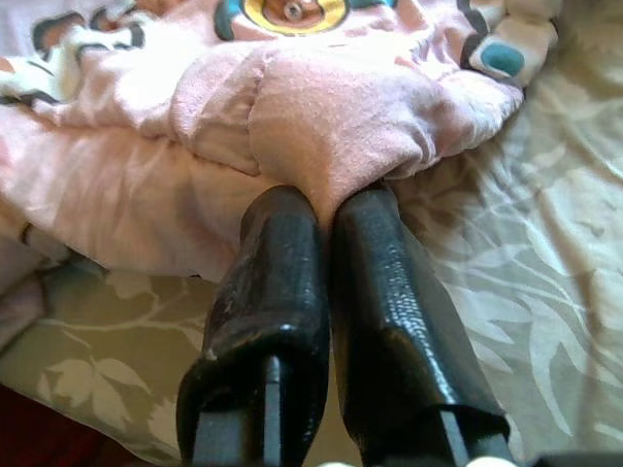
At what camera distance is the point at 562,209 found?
23.0 centimetres

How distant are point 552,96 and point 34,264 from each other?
1.169 ft

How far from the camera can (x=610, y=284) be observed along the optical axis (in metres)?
0.205

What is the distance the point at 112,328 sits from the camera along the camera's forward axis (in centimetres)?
26.1

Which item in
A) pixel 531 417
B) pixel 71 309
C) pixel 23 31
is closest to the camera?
pixel 531 417

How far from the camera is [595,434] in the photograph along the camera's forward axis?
17.8 cm

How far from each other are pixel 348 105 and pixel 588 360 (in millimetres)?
181

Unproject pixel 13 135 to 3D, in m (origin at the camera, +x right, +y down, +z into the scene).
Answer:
(-0.190, -0.063, 0.259)

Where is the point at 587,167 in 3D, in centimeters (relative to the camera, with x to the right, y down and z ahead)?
(16.3, -3.9, 24.2)

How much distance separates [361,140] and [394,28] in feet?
0.776

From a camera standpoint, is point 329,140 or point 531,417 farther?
point 531,417

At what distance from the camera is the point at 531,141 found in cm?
25.9

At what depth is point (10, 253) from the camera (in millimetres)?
243

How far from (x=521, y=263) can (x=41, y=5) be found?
535 millimetres

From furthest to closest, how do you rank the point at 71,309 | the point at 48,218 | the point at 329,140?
the point at 71,309
the point at 48,218
the point at 329,140

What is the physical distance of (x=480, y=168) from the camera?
25.2 cm

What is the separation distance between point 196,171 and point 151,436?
0.649ft

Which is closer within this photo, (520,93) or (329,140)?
(329,140)

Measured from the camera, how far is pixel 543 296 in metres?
0.207

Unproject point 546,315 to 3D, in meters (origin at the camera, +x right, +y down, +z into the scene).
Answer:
(0.115, 0.041, 0.202)

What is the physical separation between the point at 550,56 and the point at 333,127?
290mm

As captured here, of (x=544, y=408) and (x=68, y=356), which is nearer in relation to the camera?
(x=544, y=408)

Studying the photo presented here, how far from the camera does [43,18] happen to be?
0.421 m
